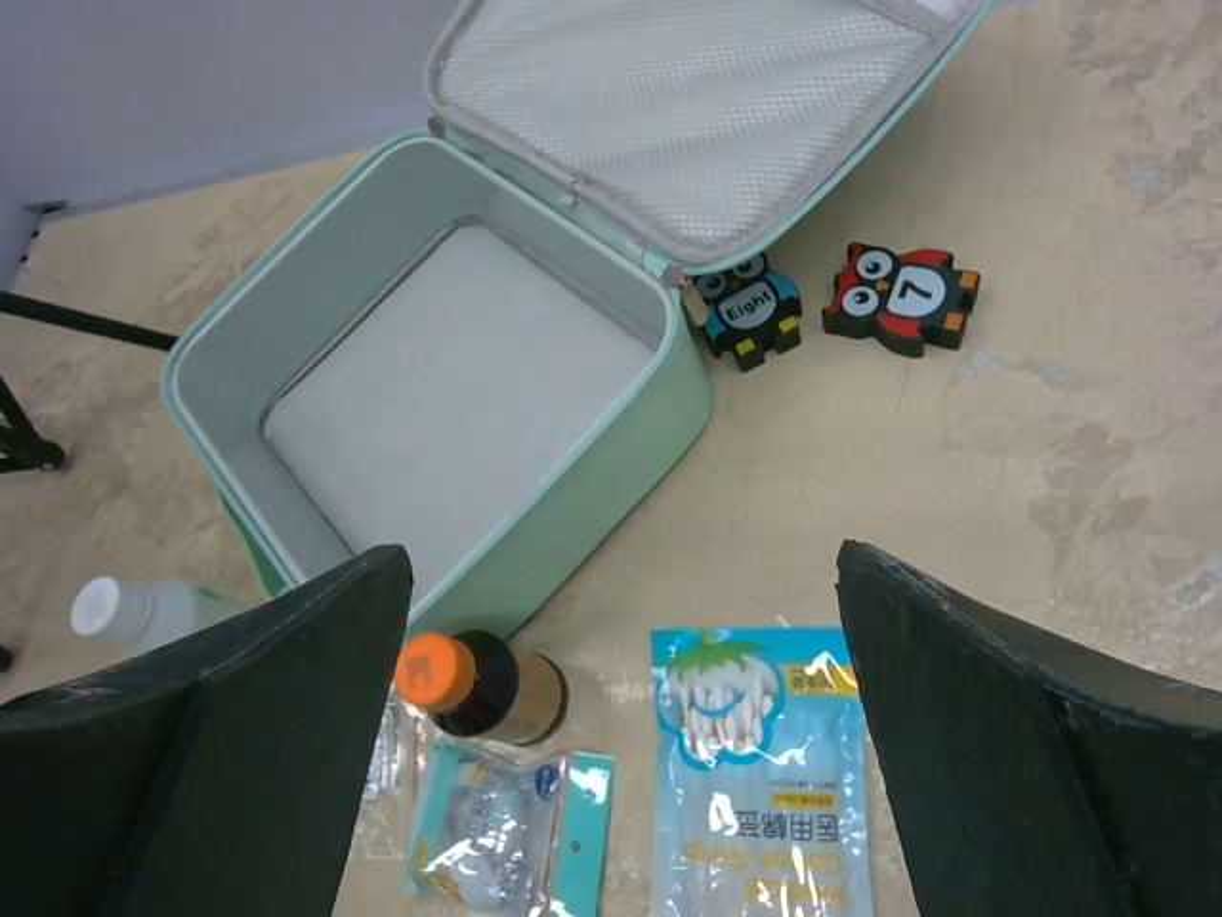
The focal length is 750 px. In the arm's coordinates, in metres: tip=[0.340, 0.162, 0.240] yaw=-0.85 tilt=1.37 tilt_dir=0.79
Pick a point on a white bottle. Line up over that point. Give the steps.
White bottle: pixel (142, 616)
Going straight down, the gripper lands at: (781, 720)
Gap right in the image ≈ -0.292 m
Gap up in the image ≈ 0.051 m
Image right, in the arm's axes = (cos(yaw), sin(yaw)) = (cos(-0.85), sin(-0.85)) = (0.660, -0.751)
Image up, in the arm's axes = (-sin(yaw), cos(yaw)) = (0.751, 0.660)
Move = gap right × image right + gap up × image up = -0.292 × (0.660, -0.751) + 0.051 × (0.751, 0.660) = (-0.154, 0.253) m
Target = tip + move = (0.340, 0.162) + (-0.154, 0.253) = (0.186, 0.415) m
Distance to move = √((-0.154)² + 0.253²) = 0.296 m
Lined up to begin with (within 0.02 m)? 0.296 ≥ 0.02, so no
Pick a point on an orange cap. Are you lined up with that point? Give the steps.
Orange cap: pixel (434, 669)
Going straight down, the gripper lands at: (781, 720)
Gap right in the image ≈ -0.118 m
Gap up in the image ≈ 0.012 m
Image right, in the arm's axes = (cos(yaw), sin(yaw)) = (cos(-0.85), sin(-0.85)) = (0.660, -0.751)
Image up, in the arm's axes = (-sin(yaw), cos(yaw)) = (0.751, 0.660)
Move = gap right × image right + gap up × image up = -0.118 × (0.660, -0.751) + 0.012 × (0.751, 0.660) = (-0.069, 0.097) m
Target = tip + move = (0.340, 0.162) + (-0.069, 0.097) = (0.271, 0.259) m
Distance to move = √((-0.069)² + 0.097²) = 0.119 m
Lined up (within 0.02 m)? 0.119 ≥ 0.02, so no
